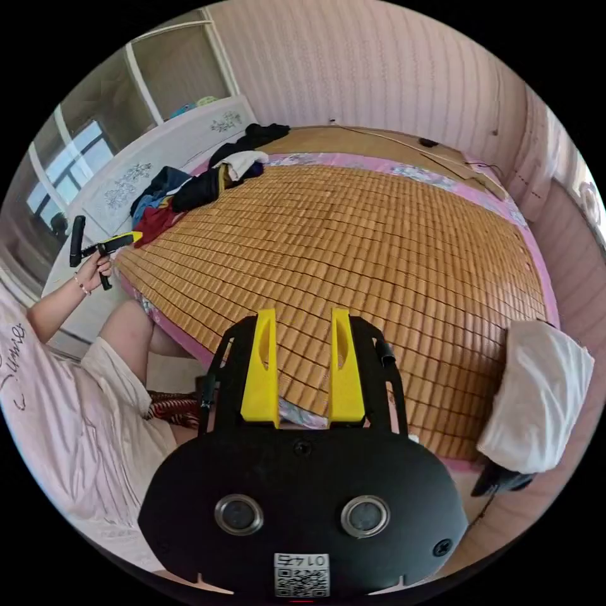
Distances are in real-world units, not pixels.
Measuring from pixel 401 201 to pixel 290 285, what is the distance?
17.19 inches

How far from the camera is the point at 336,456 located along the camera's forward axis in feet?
0.14

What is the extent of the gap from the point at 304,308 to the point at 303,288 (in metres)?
0.04

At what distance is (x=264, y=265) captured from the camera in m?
0.40

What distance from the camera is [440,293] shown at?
0.30 metres

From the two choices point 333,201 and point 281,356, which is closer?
point 281,356

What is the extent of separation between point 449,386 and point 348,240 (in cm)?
36.9

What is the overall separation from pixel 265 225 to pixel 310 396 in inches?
17.68

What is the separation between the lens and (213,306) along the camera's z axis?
36.9cm

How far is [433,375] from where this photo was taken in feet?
0.81

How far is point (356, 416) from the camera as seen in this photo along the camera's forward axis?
0.06 m

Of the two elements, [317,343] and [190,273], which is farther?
[190,273]

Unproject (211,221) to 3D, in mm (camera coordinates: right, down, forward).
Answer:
(-327, -316, 531)

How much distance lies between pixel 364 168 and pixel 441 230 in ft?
1.35

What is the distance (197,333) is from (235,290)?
130 millimetres

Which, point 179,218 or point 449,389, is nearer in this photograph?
point 449,389

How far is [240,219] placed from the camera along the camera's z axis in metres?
0.50

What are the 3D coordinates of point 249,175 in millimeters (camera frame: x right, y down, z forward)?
(-240, -598, 625)

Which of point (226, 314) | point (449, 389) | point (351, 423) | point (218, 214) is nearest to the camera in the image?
point (351, 423)

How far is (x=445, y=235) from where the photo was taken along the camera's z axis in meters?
0.36

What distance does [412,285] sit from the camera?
0.32 metres

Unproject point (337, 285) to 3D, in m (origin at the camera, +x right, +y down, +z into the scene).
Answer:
(0.068, -0.049, 0.342)

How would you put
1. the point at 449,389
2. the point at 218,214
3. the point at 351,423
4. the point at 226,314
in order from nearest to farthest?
1. the point at 351,423
2. the point at 449,389
3. the point at 226,314
4. the point at 218,214
